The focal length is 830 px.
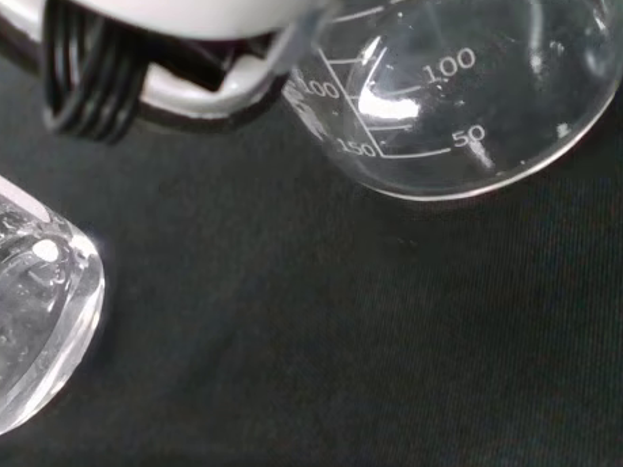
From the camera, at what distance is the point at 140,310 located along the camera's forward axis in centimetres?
20.4

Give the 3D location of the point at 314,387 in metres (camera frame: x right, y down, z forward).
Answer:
(0.001, 0.030, 0.162)

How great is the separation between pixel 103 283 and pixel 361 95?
4.05 inches

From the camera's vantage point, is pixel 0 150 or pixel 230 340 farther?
pixel 0 150

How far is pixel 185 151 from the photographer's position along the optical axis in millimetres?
230

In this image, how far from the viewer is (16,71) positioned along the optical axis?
32.3cm

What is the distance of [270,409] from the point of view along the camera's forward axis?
16.5cm

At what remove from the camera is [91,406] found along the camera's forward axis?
7.64 inches

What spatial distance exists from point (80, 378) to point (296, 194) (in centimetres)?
7.0

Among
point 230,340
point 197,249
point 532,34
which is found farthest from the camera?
point 197,249

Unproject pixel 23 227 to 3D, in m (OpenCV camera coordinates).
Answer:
(-0.070, -0.001, 0.200)

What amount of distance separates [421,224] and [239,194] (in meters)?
0.06

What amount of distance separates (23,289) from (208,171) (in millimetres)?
56

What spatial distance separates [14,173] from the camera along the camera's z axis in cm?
27.9

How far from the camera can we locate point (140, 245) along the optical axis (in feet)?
0.71

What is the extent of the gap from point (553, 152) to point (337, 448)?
0.218ft

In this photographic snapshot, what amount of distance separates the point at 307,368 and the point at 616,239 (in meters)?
0.06

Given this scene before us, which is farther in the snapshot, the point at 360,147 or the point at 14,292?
the point at 14,292

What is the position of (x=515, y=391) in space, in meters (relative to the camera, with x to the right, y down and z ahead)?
(0.034, 0.026, 0.140)

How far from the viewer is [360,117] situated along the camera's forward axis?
147 millimetres

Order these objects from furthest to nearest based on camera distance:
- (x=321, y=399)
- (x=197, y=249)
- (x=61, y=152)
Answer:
(x=61, y=152) → (x=197, y=249) → (x=321, y=399)

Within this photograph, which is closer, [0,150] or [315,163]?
[315,163]

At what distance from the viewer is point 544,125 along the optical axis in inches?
5.86
